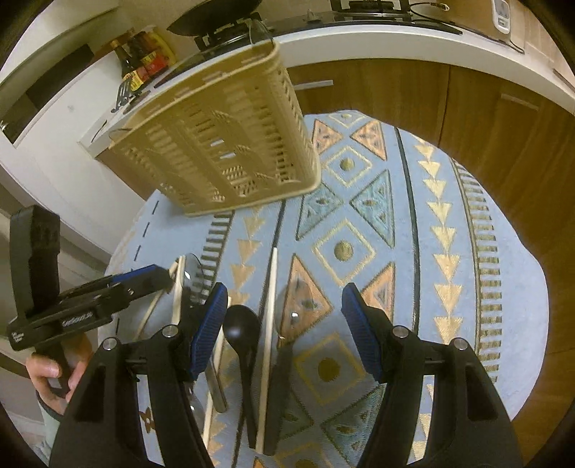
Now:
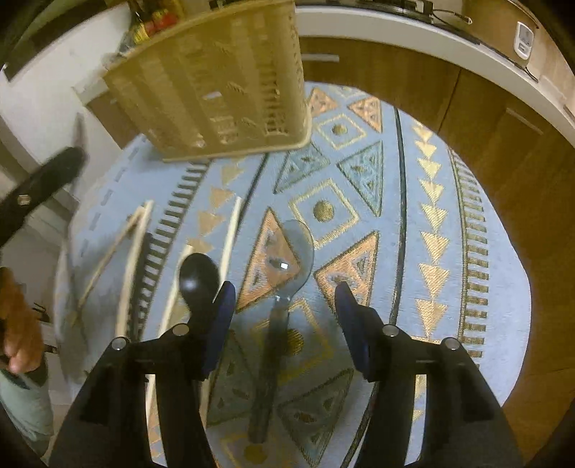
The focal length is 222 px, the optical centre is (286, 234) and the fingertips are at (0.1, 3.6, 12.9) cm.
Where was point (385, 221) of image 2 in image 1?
[399, 251]
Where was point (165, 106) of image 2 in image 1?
[179, 171]
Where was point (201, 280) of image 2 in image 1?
[243, 327]
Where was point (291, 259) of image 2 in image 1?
[321, 299]
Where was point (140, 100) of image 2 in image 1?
[153, 167]
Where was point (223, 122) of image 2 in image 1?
[235, 172]
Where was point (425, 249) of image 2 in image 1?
[438, 270]
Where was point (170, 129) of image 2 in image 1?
[188, 189]
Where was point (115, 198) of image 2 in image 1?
[145, 253]
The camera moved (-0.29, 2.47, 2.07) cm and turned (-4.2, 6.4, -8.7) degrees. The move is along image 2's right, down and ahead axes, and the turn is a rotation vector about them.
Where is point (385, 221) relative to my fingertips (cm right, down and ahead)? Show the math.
Match in image 1: (399, 251)
Lens distortion: too large to triangulate
Depth: about 16.2 cm
Right of the camera: about 7.8 cm
Down from the camera: about -1.0 cm
Offset = (right, down, depth) - fingertips = (7.8, -1.0, 16.2) - (0.1, 3.6, 12.9) = (7.7, -4.6, 3.3) cm
Between the fingers? no
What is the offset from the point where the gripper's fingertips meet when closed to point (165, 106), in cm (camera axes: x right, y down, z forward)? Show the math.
Match in image 1: (179, 171)
Lens distortion: too large to triangulate
Depth: about 15.6 cm
Right of the camera: about -11.1 cm
Down from the camera: about -11.7 cm
Offset = (right, down, depth) - fingertips = (-11.1, -11.7, 15.6) - (0.1, 3.6, 12.9) = (-11.2, -15.3, 2.7) cm
Between the fingers? no
